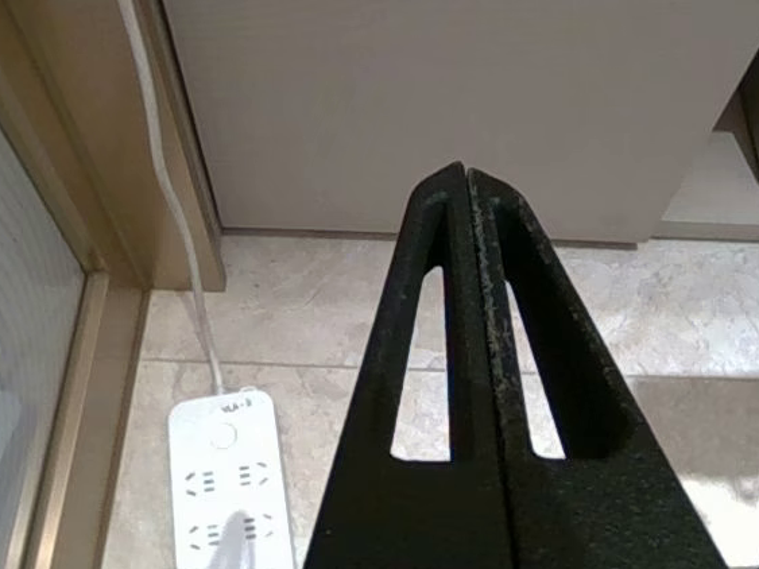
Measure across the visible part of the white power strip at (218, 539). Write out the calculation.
Real span ≈ 9.1 cm
Edge pixels: (175, 543), (291, 535)
Span in the image = √((291 - 175)² + (543 - 535)²) = 116 px
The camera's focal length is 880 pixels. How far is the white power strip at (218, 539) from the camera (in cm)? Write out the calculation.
Distance = focal length · real span / span in the image = 880 · 9.1 / 116 = 69.0 cm
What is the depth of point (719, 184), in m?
0.851
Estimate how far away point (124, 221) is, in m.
0.717
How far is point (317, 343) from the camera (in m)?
0.803
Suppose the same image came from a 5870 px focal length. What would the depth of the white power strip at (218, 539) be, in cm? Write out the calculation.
Distance = focal length · real span / span in the image = 5870 · 9.1 / 116 = 460.5 cm
